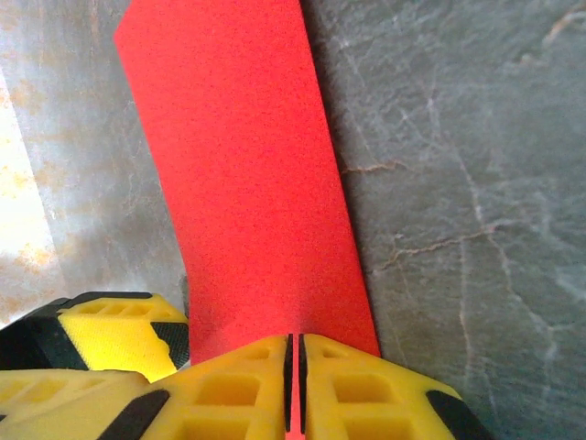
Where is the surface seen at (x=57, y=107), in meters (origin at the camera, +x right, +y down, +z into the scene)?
(-0.194, -0.088, 0.287)

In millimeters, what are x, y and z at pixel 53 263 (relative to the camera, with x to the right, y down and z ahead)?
(-450, 86, 656)

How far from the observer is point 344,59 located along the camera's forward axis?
0.213 feet

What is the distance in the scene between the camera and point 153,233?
175 millimetres

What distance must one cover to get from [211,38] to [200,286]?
8.8cm

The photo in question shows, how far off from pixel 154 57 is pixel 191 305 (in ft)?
0.316

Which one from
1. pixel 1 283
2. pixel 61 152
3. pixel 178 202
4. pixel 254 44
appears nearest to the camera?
pixel 254 44

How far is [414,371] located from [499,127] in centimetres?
4.9

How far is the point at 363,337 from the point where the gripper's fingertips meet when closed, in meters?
0.023

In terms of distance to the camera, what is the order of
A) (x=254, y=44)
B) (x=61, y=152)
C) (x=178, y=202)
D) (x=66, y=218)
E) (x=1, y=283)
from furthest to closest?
(x=1, y=283) > (x=66, y=218) > (x=61, y=152) > (x=178, y=202) > (x=254, y=44)

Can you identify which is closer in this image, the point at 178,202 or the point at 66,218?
the point at 178,202

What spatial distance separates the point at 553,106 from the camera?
0.043 m

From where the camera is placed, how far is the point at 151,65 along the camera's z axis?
0.414 ft

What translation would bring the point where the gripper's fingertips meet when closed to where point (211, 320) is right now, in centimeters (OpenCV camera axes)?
(-3.3, 0.5, 4.4)

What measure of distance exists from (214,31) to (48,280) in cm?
73.2

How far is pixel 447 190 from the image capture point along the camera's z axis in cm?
5.6

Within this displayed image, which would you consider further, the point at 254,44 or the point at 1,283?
the point at 1,283

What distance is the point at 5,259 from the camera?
616 mm

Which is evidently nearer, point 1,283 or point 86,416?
point 86,416

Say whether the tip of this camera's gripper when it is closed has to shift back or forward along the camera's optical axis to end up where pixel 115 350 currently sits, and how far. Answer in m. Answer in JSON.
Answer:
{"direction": "forward", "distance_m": 0.063}

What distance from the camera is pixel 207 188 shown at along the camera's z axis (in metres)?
0.116

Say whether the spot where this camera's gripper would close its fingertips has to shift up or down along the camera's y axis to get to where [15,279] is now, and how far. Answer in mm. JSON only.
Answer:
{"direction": "down", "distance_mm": 75}

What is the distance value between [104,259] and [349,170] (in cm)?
27.7

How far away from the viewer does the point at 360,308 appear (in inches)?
2.98

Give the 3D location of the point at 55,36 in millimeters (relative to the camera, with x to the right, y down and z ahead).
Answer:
(-157, -117, 230)

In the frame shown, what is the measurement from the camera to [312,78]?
0.070 m

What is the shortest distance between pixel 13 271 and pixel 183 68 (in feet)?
2.325
